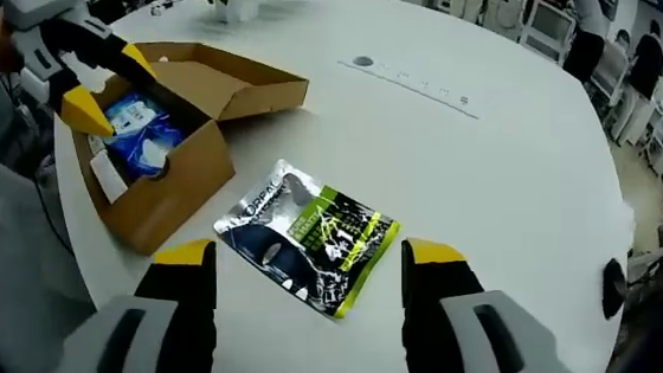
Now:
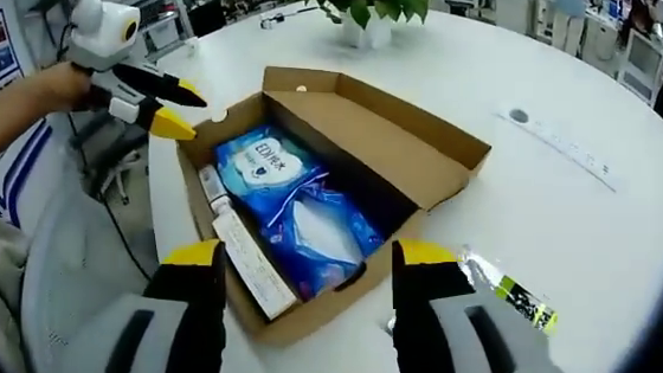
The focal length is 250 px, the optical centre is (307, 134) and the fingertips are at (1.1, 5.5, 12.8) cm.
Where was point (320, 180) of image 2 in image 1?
[164, 122]
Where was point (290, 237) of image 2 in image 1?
[136, 159]
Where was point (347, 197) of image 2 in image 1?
[180, 131]
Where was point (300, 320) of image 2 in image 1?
[131, 206]
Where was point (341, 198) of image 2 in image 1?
[176, 132]
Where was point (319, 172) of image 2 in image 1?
[162, 115]
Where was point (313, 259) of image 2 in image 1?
[146, 169]
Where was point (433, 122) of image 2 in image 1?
[248, 64]
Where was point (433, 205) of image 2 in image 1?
[226, 118]
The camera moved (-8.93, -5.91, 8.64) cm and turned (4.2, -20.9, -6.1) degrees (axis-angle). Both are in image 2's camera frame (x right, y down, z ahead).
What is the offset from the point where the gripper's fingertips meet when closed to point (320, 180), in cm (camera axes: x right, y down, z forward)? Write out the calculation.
In image 1: (164, 122)
Lens distortion: too large to triangulate
Depth by eye ≈ 27.1 cm
Right of the camera = (x − centre x) × depth / focal length = (320 − 307) × 27.1 / 250 = 1.4 cm
Down from the camera = (y − centre y) × depth / focal length = (180 − 134) × 27.1 / 250 = 5.0 cm
From the fingertips = (right, down, depth) − fingertips = (1.4, 5.0, 27.1) − (1.1, 5.5, 12.8) = (0.3, -0.5, 14.3) cm
Would the fingertips close on that exact spot? no
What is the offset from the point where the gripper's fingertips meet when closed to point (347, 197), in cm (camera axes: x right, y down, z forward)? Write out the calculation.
In image 1: (180, 131)
Lens distortion: too large to triangulate
Depth by eye ≈ 25.1 cm
Right of the camera ≈ 4.1 cm
Down from the camera ≈ 6.5 cm
From the fingertips = (right, down, depth) − fingertips = (4.1, 6.5, 25.1) − (1.1, 5.5, 12.8) = (3.0, 1.0, 12.3) cm
Would the fingertips close on that exact spot? no
